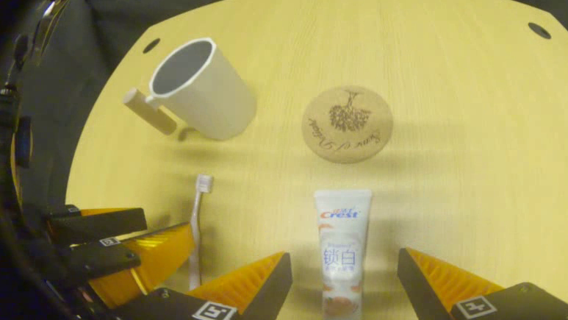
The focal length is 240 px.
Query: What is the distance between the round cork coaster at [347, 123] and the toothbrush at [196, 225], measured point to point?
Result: 0.197 metres
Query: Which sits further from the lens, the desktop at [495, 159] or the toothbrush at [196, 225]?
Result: The toothbrush
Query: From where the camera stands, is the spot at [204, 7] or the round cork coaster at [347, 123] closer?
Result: The round cork coaster at [347, 123]
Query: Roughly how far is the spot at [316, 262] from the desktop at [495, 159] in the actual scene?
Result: 0.206 metres
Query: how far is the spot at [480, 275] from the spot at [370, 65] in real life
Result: 0.283 metres
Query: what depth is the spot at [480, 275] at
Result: 0.131 metres
